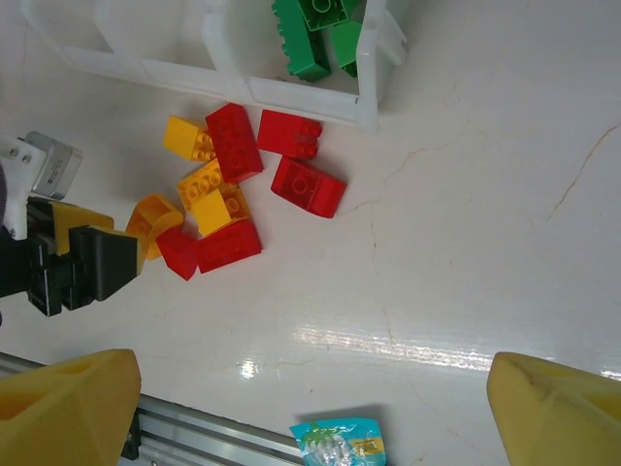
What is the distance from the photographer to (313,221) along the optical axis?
33.3 centimetres

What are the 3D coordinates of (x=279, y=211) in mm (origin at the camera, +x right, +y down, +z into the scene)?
(-26, -20, 347)

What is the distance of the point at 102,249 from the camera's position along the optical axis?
29.6 cm

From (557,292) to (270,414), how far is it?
0.922 feet

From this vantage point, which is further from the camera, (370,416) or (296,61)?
(370,416)

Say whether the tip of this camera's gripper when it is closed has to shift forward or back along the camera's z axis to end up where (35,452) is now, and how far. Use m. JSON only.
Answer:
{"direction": "back", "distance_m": 0.032}

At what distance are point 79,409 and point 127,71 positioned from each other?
0.367 metres

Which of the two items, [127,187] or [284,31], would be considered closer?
[284,31]

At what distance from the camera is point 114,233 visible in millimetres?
306

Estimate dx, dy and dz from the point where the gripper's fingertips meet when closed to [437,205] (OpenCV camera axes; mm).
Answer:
(94, -54, 190)

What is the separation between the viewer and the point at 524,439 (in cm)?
8.0

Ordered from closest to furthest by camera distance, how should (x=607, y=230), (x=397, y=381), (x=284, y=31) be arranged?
(x=607, y=230)
(x=284, y=31)
(x=397, y=381)

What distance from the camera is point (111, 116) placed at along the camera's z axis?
0.437 meters

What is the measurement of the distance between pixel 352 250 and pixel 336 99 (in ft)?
0.400

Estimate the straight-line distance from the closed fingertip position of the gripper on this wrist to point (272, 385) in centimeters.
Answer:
30.8

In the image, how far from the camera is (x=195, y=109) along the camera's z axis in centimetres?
37.8

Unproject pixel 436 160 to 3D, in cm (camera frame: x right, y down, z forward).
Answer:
(9.4, -5.3, 28.0)

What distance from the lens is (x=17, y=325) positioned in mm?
597

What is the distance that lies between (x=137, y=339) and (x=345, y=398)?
0.897ft

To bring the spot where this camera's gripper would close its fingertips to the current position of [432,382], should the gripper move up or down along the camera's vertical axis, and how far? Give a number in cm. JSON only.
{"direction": "down", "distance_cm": 8.6}

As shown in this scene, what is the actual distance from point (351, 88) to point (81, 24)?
30.8 cm

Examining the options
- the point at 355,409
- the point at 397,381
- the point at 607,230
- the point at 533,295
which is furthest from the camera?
the point at 355,409

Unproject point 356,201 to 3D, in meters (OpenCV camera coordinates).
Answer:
(0.039, -0.026, 0.312)

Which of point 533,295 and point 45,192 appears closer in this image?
point 533,295

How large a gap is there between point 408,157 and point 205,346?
288 millimetres

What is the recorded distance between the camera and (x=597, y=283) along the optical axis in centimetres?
24.4

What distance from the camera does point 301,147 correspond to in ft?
0.983
